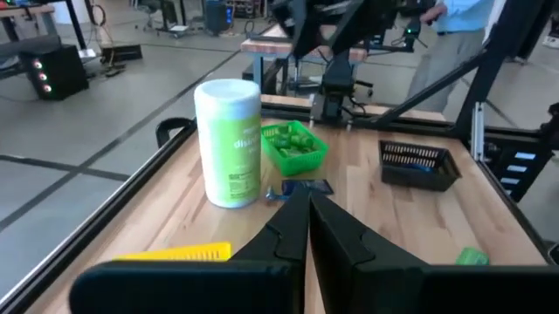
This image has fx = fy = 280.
### What's the biggest dimension of the black tray seen at (417,166)? Tell me briefly.
About 161 millimeters.

### Let me know the depth of the black tray seen at (417,166). Tell me briefly.
About 626 millimeters.

